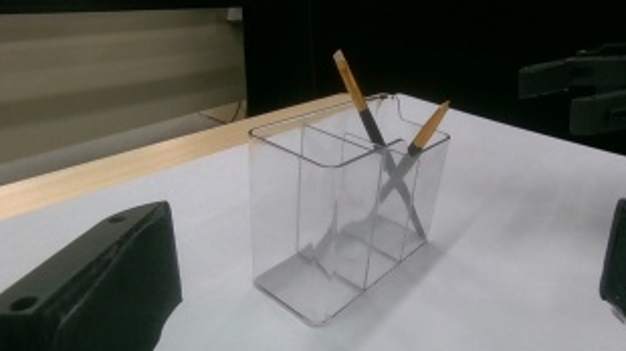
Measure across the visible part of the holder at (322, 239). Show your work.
Physical span ≈ 14.9 cm
Opposite edges: (252, 263), (416, 119)
Span in pixels = sqrt((416 - 252)^2 + (263 - 119)^2) = 218 px
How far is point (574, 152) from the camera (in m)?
0.524
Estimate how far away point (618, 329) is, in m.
0.266
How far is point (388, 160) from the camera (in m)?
0.238
